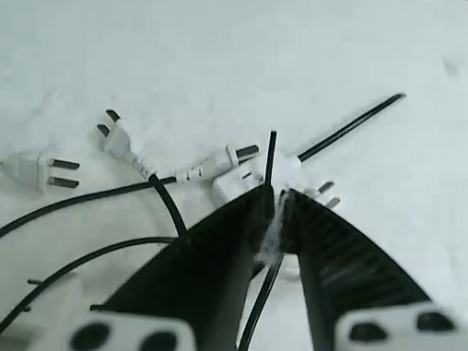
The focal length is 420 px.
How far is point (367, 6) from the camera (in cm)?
38.6
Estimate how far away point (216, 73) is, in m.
0.312
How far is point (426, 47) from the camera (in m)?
0.368
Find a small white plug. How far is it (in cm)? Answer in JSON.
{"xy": [29, 168], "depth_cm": 23.8}
